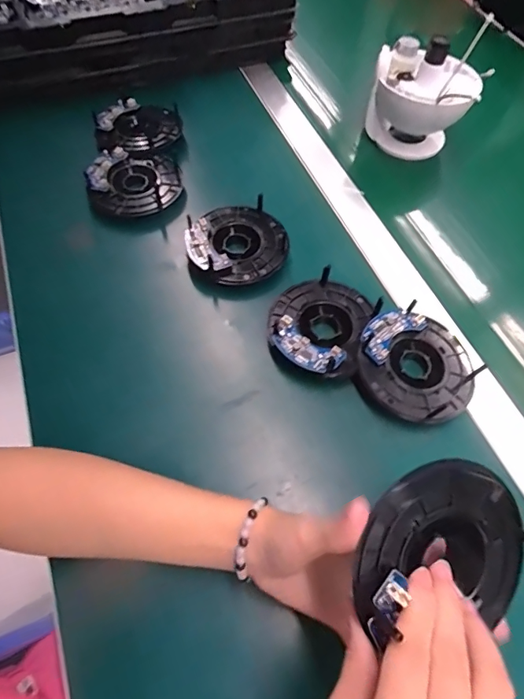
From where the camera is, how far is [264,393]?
377mm

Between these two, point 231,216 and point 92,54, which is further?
point 92,54

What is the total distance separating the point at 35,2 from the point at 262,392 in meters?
0.60

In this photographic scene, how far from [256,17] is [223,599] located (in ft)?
2.22

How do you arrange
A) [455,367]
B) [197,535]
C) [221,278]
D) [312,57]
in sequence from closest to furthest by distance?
1. [197,535]
2. [455,367]
3. [221,278]
4. [312,57]

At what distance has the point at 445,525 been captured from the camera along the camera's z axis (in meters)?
0.22

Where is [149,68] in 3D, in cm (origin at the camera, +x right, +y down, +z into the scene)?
(-15.1, -37.6, 58.5)

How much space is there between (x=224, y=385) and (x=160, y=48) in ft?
1.52

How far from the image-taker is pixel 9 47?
0.49m

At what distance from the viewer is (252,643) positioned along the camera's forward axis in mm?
322

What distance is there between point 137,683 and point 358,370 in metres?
0.28

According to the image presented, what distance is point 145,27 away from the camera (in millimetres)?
529

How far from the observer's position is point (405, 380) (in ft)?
1.21

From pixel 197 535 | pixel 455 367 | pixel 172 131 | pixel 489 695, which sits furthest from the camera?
pixel 172 131

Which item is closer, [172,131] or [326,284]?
[326,284]

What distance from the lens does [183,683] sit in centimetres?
31.1

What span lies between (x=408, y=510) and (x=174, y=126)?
1.617 feet

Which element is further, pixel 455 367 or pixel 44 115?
pixel 44 115

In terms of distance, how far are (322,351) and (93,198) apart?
29.5 cm

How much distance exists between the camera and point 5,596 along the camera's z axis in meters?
0.47

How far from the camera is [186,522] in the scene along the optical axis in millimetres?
285

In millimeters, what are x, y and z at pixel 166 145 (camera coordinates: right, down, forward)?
(-111, -237, 507)

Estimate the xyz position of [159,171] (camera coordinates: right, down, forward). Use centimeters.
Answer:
(-11.5, -20.0, 49.1)
